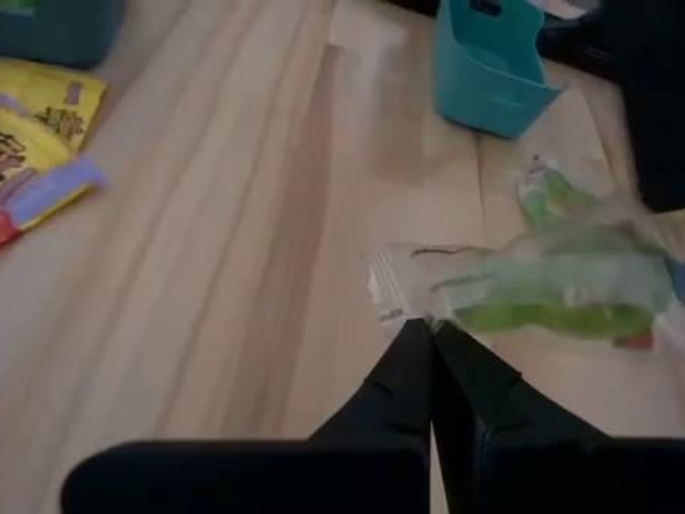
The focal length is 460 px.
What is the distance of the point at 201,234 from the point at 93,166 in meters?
0.069

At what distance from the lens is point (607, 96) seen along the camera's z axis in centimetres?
49.0

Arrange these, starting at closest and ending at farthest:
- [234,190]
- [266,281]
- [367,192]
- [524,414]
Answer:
[524,414]
[266,281]
[234,190]
[367,192]

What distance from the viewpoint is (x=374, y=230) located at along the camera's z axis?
294 mm

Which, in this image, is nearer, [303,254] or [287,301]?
[287,301]

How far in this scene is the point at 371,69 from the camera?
15.79 inches

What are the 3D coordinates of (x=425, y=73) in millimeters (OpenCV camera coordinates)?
(77, -168, 419)

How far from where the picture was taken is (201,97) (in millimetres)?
328

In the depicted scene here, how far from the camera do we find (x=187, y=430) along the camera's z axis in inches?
7.99

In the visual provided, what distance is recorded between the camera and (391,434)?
0.058 m

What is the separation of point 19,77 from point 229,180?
133 millimetres

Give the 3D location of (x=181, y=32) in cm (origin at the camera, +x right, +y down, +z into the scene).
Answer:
(-12.3, -17.3, 36.5)

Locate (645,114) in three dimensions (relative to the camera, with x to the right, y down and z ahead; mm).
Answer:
(59, -28, 86)

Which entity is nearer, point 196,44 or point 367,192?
point 367,192

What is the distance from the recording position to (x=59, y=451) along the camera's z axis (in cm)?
18.9

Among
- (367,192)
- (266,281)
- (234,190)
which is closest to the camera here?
(266,281)

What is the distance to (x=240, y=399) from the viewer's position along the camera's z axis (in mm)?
215

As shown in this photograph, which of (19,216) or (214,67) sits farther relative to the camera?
(214,67)

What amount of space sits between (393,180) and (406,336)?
0.797 ft

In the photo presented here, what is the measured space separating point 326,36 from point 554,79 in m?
0.251

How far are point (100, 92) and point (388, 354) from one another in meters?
0.295

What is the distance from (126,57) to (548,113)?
0.364 m

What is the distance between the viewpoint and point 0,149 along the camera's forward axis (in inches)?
9.89
